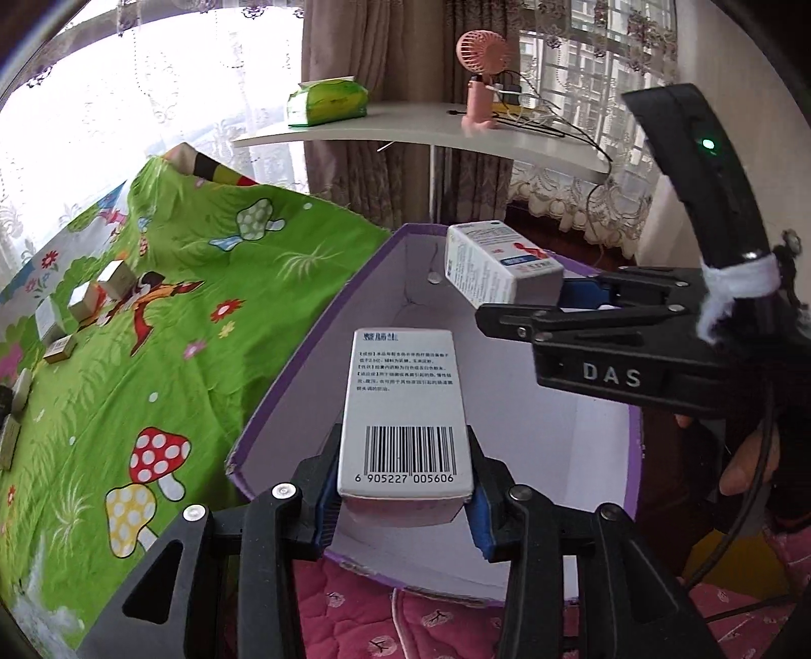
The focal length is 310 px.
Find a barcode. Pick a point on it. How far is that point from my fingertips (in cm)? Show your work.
Where the fingertips would meet: at (399, 432), depth ≈ 13.1 cm
Barcode: at (395, 449), depth ≈ 8.6 cm
Forward = object depth - fingertip depth = 8.6 - 13.1 = -4.5 cm
Right of the fingertips ≈ -0.1 cm
Down from the fingertips ≈ -0.7 cm
Total distance = √(forward² + right² + down²) = √((-4.5)² + (-0.1)² + (-0.7)²) = 4.6 cm
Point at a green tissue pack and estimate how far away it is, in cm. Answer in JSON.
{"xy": [319, 101], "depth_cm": 41.0}
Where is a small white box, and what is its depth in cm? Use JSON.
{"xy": [494, 266], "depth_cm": 15.2}
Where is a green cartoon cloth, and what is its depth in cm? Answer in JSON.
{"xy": [145, 417], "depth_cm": 18.7}
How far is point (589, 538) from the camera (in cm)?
6.0
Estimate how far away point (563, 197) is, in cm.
127.2
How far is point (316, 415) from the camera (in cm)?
25.9
